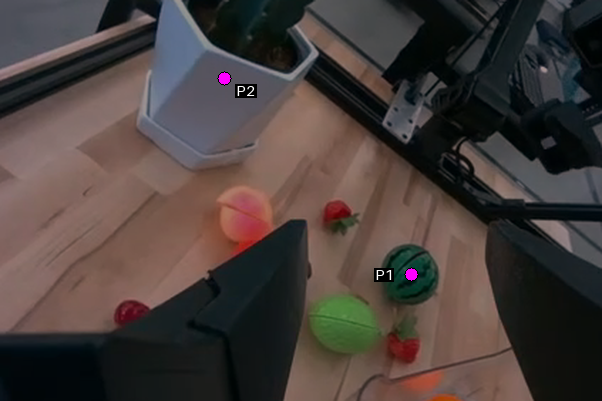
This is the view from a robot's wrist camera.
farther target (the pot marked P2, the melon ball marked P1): melon ball
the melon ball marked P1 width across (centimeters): 6
